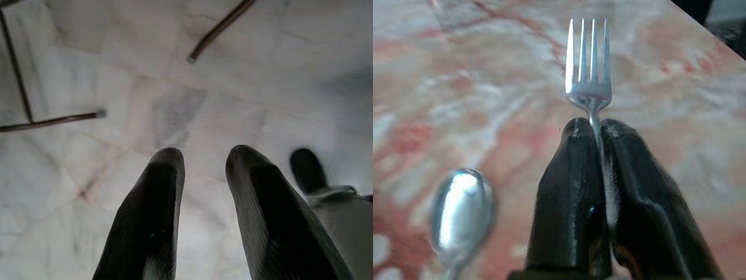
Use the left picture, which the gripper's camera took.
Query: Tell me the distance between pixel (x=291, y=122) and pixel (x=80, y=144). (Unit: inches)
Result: 29.1 inches
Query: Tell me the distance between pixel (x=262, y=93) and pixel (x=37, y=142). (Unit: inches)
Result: 35.5 inches
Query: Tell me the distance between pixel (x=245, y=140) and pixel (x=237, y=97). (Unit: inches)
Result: 4.9 inches
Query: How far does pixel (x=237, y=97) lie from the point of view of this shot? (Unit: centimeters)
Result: 68.0 centimeters
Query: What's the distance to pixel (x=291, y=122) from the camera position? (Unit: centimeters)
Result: 63.3 centimeters
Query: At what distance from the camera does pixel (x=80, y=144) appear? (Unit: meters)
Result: 0.895 meters
